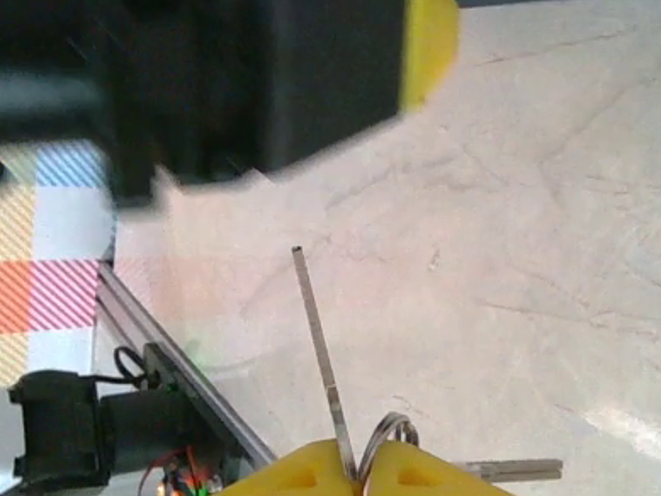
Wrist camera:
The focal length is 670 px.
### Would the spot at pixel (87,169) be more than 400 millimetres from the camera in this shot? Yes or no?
Yes

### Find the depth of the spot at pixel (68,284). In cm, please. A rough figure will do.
Looks like 80 centimetres.

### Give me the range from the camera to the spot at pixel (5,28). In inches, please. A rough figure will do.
5 inches.

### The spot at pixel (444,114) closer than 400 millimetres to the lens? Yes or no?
Yes

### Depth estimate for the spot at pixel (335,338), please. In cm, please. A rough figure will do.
Approximately 37 centimetres.

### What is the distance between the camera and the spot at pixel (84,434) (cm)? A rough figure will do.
Approximately 49 centimetres.

